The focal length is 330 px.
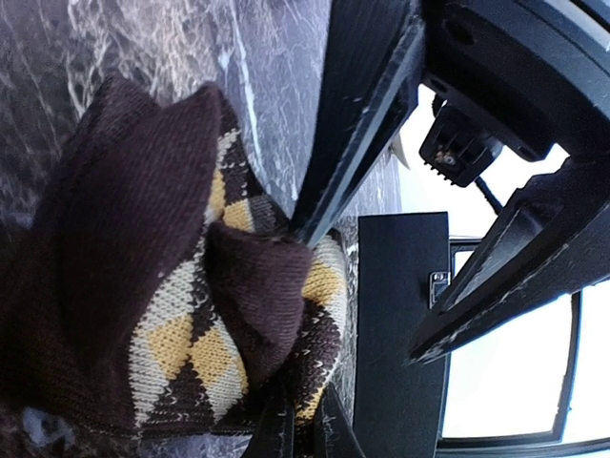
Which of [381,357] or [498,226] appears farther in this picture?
[381,357]

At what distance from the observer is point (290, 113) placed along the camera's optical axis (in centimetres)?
14.9

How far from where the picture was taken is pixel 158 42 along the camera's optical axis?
73 millimetres

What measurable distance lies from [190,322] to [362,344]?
0.219 metres

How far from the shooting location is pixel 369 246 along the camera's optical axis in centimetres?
26.3

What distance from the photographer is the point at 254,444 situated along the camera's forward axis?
6.2 centimetres

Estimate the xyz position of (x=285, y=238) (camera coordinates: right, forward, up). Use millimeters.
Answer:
(-3, 89, -3)

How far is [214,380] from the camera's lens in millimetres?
75

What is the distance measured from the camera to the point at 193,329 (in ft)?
0.236

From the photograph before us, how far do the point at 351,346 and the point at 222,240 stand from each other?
0.200 meters

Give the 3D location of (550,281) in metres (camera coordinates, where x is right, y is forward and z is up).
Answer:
(0.057, 0.057, -0.012)

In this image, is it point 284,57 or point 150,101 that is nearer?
point 150,101

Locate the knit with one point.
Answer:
(143, 239)

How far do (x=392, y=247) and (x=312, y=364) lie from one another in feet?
0.629

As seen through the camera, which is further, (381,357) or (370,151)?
(381,357)

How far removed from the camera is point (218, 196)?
87mm

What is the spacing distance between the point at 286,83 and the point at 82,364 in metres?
0.140

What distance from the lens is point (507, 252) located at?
8.6 cm
